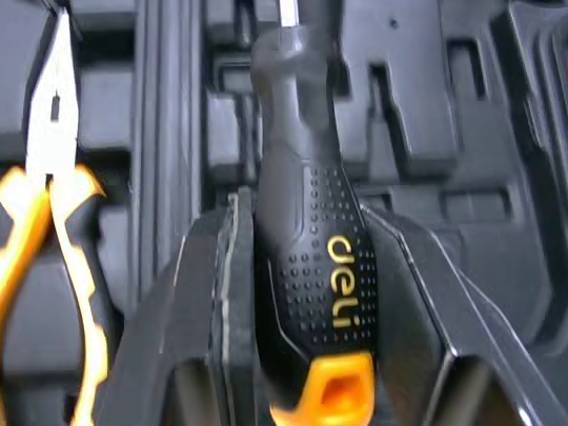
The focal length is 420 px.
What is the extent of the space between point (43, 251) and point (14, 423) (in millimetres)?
57

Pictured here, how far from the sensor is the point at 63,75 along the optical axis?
0.154 m

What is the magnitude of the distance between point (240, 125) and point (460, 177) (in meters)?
0.089

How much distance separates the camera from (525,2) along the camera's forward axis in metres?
0.175

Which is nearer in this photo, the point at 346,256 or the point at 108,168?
the point at 346,256

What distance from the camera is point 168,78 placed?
0.496 ft

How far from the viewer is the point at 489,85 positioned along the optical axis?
0.168 metres

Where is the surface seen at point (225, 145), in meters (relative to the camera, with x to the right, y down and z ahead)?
(-0.021, -0.024, 0.148)

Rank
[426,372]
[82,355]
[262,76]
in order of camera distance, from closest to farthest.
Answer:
[426,372] < [262,76] < [82,355]

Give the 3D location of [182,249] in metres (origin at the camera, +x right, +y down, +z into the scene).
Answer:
(-0.017, 0.006, 0.068)

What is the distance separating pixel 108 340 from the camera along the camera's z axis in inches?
5.27

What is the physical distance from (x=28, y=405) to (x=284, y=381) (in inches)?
4.45

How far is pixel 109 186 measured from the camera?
0.501 ft

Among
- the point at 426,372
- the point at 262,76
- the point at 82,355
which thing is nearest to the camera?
the point at 426,372

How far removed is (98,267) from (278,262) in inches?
3.57

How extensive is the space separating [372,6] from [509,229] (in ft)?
0.344

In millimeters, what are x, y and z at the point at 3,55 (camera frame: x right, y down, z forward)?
(-107, -60, 152)

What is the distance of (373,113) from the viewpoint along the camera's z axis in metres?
0.163

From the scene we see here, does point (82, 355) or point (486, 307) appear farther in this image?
point (82, 355)

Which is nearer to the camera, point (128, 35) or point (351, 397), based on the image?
point (351, 397)

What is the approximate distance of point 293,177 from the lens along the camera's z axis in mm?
80

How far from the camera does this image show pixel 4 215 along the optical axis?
0.142m

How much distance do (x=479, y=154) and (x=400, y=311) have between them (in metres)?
0.120
